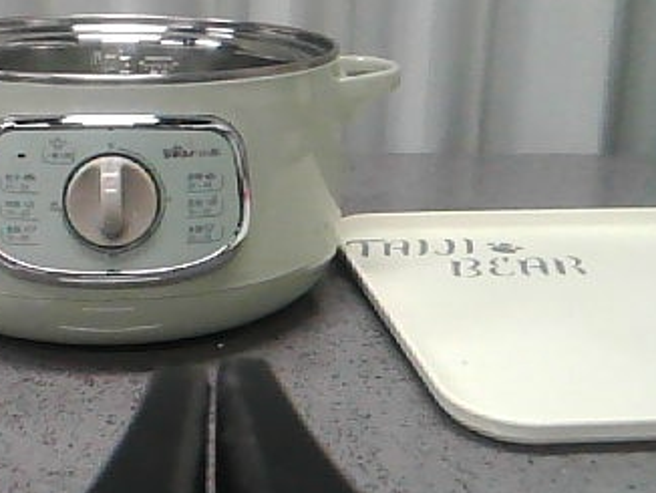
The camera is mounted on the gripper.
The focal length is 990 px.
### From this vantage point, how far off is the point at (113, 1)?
Looks like 81.6 cm.

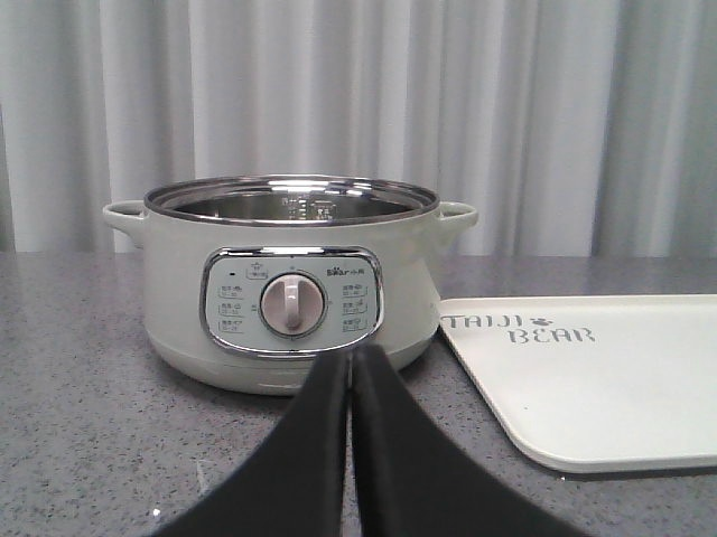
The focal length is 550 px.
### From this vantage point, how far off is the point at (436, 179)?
Looks like 81.0 cm.

